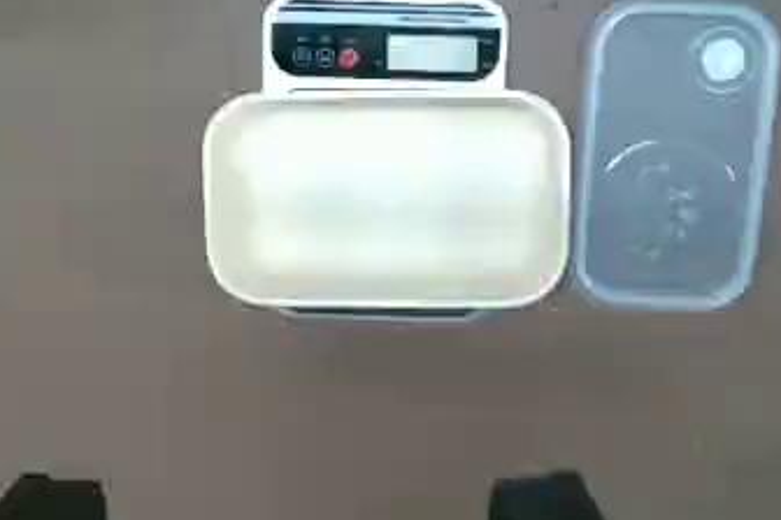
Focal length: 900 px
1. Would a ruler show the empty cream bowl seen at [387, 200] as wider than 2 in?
Yep
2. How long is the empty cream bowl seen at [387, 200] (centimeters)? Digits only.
19.9
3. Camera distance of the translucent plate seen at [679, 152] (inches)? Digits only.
22.1
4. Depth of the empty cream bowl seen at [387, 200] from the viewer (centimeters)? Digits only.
54.3
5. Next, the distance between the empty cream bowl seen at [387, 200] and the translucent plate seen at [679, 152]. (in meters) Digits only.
0.187
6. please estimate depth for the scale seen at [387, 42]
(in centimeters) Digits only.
54.9
